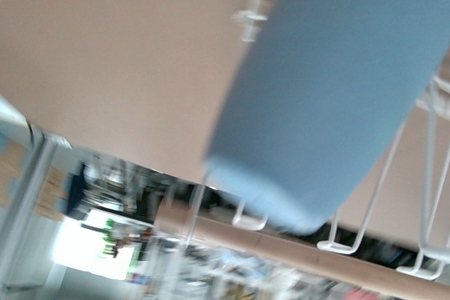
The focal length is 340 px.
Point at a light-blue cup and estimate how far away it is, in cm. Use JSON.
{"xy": [336, 96], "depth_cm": 13.7}
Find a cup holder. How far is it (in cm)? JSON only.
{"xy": [448, 257], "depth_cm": 14.7}
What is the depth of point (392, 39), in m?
0.140
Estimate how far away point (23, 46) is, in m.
0.421
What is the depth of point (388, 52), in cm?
14.0
